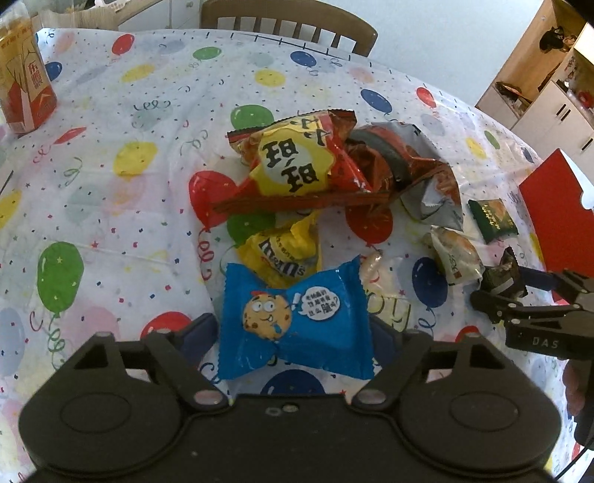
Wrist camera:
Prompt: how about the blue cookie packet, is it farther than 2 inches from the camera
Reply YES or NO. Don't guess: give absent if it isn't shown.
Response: YES

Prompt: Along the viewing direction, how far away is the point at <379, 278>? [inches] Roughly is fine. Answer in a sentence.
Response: The point at <379, 278> appears at a camera distance of 8 inches.

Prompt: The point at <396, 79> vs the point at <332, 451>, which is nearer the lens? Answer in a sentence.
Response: Out of the point at <396, 79> and the point at <332, 451>, closest to the camera is the point at <332, 451>.

